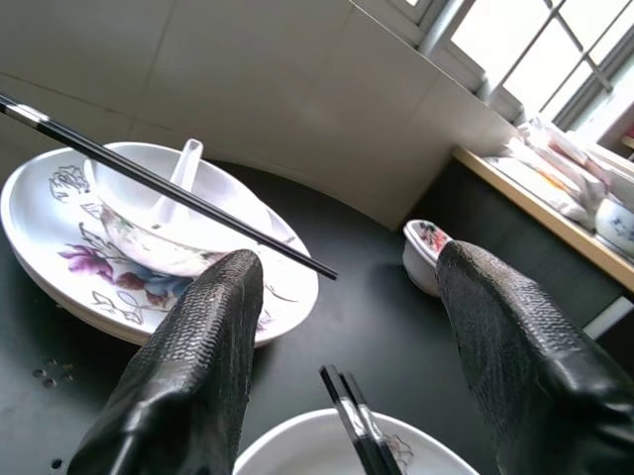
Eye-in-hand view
Query: Please tell me the depth of the white spoon at (181, 170) as seen from the camera. Answer in a sentence.
Result: Along the camera's viewing axis, the white spoon at (181, 170) is 32.6cm out.
Query: Estimate depth: the point at (330, 90). Answer in a sentence.
Result: In this image, the depth of the point at (330, 90) is roughly 55.4cm.
Query: What distance separates the point at (381, 447) from the camera? Answer in a sentence.
Result: From the look of it, the point at (381, 447) is 17.7cm from the camera.
Query: How far off is the point at (177, 182) from whoever took this picture? Answer in a sentence.
Result: The distance from the camera to the point at (177, 182) is 32.3cm.
Query: Please report the distance between the lens and the point at (432, 32). Answer in a sentence.
Result: Seen from the camera, the point at (432, 32) lies at a depth of 72.7cm.
Query: the point at (110, 364) further from lens than the point at (516, 356)
True or false?
Result: True
